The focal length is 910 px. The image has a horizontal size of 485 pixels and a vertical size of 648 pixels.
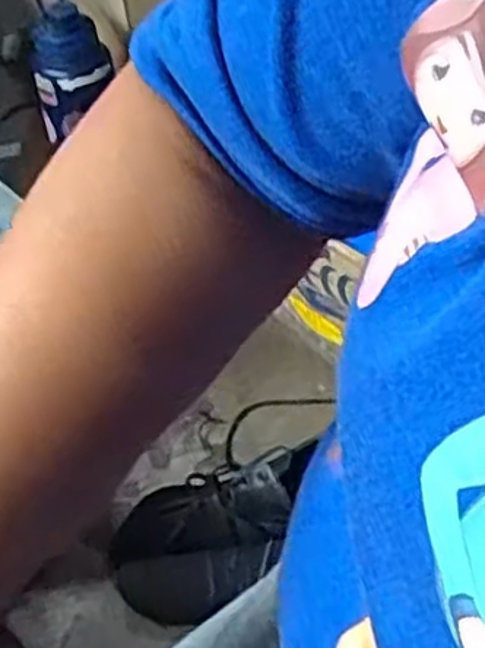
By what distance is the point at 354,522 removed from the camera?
0.21m

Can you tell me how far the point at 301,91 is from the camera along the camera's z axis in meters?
0.24

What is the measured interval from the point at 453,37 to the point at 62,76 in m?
0.89

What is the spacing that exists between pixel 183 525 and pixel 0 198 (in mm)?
354

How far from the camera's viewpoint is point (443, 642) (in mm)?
175

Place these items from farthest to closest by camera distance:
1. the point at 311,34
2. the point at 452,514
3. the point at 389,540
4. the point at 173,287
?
the point at 173,287
the point at 311,34
the point at 389,540
the point at 452,514

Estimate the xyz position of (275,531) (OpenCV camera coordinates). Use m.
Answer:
(0.031, 0.185, 0.825)

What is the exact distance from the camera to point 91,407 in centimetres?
27.8

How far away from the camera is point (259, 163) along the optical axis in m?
0.27

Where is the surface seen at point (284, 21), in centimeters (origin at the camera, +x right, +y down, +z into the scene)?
(1.1, -8.0, 23.4)

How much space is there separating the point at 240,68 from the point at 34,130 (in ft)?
3.60

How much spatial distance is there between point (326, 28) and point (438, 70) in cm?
5.3

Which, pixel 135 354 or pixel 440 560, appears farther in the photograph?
pixel 135 354

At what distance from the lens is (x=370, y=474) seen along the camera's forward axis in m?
0.19

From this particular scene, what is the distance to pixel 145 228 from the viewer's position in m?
0.27

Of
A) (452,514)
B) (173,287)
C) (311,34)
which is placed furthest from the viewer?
(173,287)

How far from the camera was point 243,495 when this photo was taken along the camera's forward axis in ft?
2.70

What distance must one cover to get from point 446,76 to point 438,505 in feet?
0.28

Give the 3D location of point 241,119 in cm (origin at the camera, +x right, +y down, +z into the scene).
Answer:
(0.0, -6.0, 26.2)

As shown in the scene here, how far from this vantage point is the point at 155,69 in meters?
0.28

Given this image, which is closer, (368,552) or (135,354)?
(368,552)

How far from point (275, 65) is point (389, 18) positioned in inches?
1.72

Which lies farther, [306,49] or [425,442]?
[306,49]
